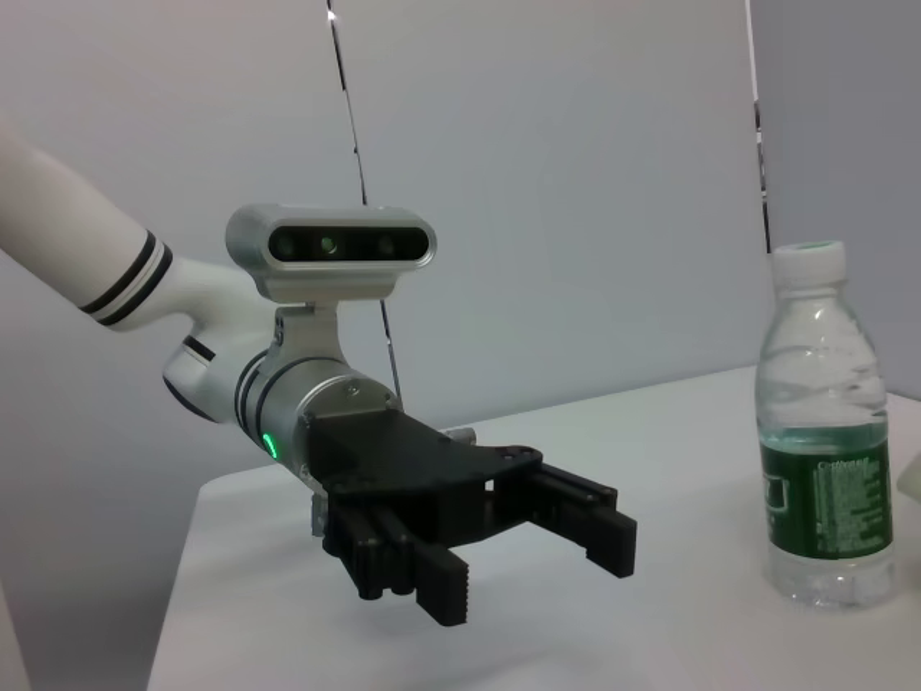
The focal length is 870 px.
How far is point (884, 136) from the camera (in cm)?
70.3
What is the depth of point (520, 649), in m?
0.439
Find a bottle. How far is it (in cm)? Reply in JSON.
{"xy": [823, 434], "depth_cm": 41.1}
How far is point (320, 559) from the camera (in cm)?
58.6
